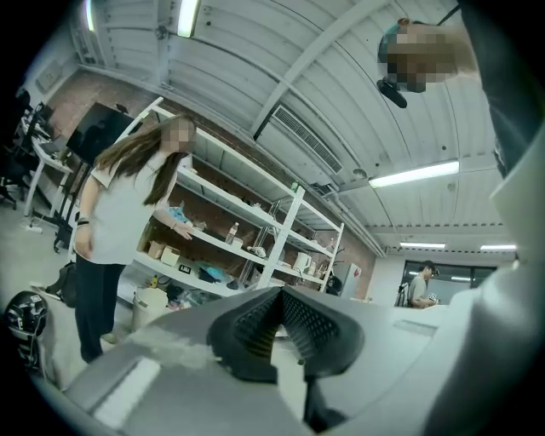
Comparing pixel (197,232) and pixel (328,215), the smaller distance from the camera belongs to pixel (197,232).
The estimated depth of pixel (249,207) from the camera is 1.2 m.
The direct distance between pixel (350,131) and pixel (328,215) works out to 1.7 m.
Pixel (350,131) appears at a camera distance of 1.4 m.
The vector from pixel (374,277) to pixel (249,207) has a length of 5.4 m.
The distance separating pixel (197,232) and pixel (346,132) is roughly 2.1 m.
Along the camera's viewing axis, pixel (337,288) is 1.3 m out.
